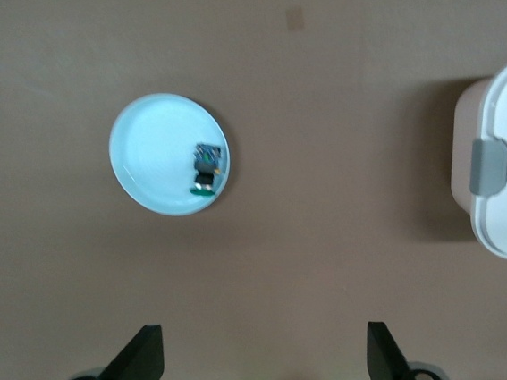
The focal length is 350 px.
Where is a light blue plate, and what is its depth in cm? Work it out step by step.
Pixel: (157, 131)
Opposite edges: (169, 94), (169, 215)
Apparent span = 215 - 94 = 121 px
Actual span ≈ 18.7 cm
Depth = focal length * actual span / apparent span = 350 * 18.7 / 121 = 54.1 cm
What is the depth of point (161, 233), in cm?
58.6
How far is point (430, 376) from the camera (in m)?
0.103
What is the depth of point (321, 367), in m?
0.646
